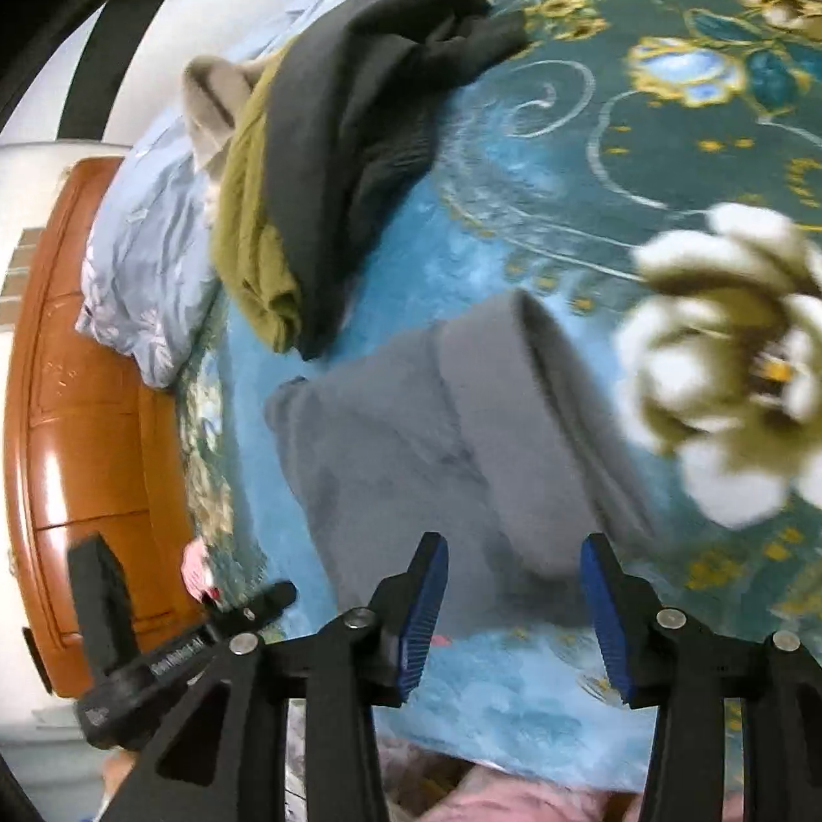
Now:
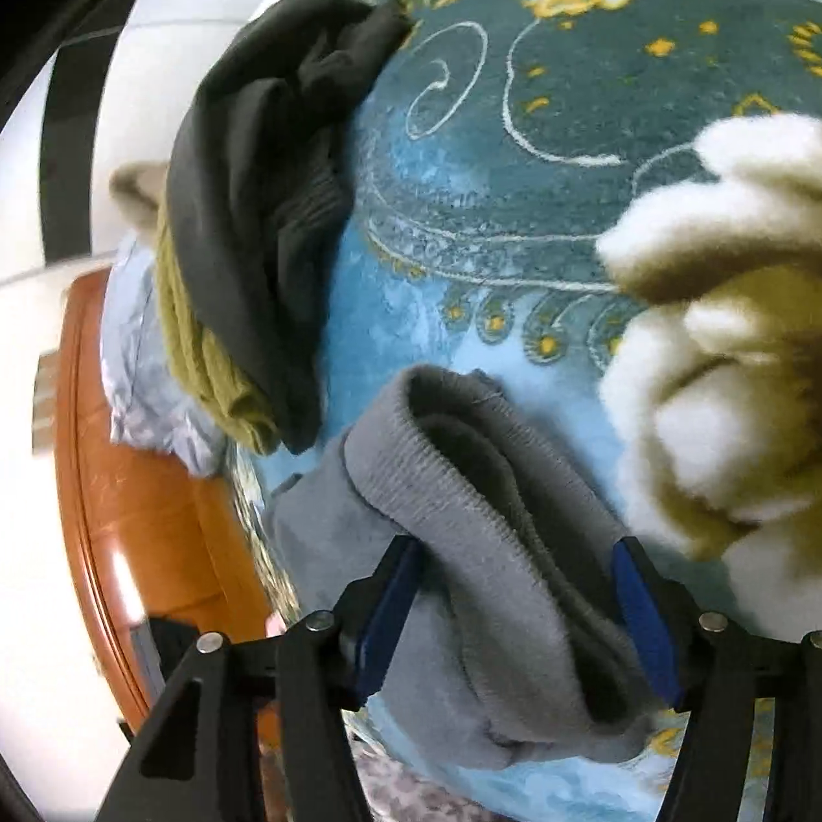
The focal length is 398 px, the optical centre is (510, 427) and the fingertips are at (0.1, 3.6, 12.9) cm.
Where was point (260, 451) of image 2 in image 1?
[277, 347]
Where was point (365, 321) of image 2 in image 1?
[421, 258]
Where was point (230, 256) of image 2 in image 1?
[322, 168]
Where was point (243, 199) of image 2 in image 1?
[354, 126]
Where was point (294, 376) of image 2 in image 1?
[330, 287]
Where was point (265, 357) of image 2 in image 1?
[317, 262]
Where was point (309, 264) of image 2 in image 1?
[379, 199]
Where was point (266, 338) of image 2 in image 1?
[324, 246]
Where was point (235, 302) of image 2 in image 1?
[310, 208]
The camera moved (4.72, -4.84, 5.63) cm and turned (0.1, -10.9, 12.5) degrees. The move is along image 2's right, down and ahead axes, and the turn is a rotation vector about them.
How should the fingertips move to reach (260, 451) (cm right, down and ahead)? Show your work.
Same point in image 1: (277, 347)
Lens distortion: noticeable, but triangulation still works here
Without the rotation = (277, 347) rotated by (-0.1, 10.9, -12.5) degrees = (359, 395)
Parallax in x = 359 - 260 = 99 px
Pixels from centre = 359 - 510 = -151 px
Depth = (focal length * move right - pixels from centre * move ahead) / parallax = (398 * 4.72 - (-151) * 5.63) / 99 = (1878.56 - (-850.13)) / 99 = 2728.69 / 99 = 27.6 cm
Right of the camera: about -20.4 cm
Down from the camera: about 1.9 cm
Offset = (right, down, depth) - fingertips = (-20.4, 1.9, 27.6) - (0.1, 3.6, 12.9) = (-20.5, -1.7, 14.7) cm
Between the fingers? no
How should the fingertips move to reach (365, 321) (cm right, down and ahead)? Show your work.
Same point in image 1: (421, 258)
Lens distortion: small
Without the rotation = (421, 258) rotated by (-0.1, 10.9, -12.5) degrees = (465, 279)
Parallax in x = 465 - 365 = 100 px
Pixels from centre = 465 - 510 = -45 px
Depth = (focal length * move right - pixels from centre * move ahead) / parallax = (398 * 4.72 - (-45) * 5.63) / 100 = (1878.56 - (-253.35)) / 100 = 2131.91 / 100 = 21.3 cm
Right of the camera: about -8.4 cm
Down from the camera: about -6.1 cm
Offset = (right, down, depth) - fingertips = (-8.4, -6.1, 21.3) - (0.1, 3.6, 12.9) = (-8.5, -9.7, 8.4) cm
Between the fingers? no
